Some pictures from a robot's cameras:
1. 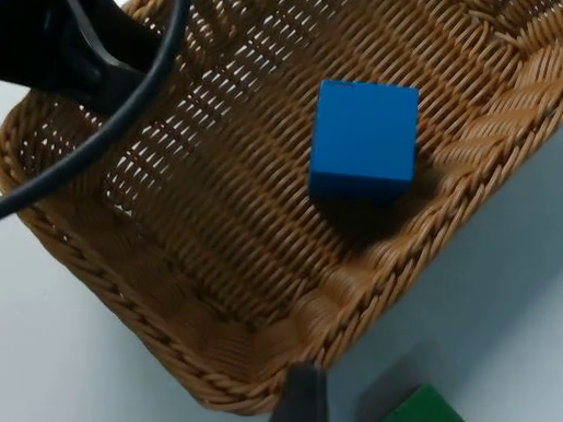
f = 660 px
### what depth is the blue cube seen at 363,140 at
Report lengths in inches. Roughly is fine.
13 inches

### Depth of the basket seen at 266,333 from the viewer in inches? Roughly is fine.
14 inches

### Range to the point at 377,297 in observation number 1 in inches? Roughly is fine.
12 inches

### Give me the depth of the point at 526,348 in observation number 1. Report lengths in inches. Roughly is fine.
14 inches

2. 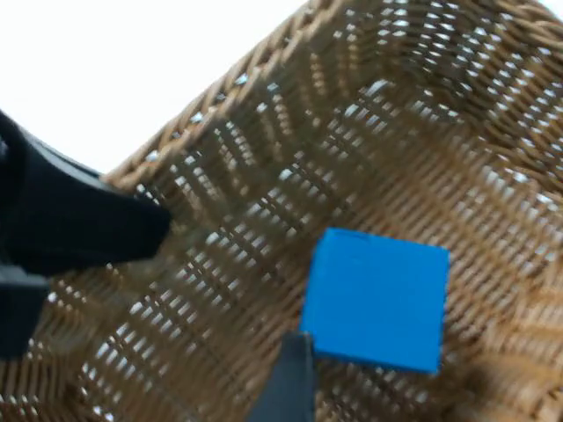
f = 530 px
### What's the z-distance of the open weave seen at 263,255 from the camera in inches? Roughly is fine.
10 inches

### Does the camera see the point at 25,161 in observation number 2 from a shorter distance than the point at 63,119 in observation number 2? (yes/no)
Yes

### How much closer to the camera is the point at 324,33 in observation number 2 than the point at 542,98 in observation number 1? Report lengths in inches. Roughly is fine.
4 inches

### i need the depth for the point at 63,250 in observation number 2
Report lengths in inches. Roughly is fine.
7 inches

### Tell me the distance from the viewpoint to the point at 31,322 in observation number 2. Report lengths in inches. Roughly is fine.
5 inches

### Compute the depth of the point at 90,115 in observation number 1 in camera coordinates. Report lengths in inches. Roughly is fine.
15 inches

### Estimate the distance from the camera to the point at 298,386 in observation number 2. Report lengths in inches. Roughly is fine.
4 inches

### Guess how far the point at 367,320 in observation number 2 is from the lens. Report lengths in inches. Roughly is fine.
8 inches

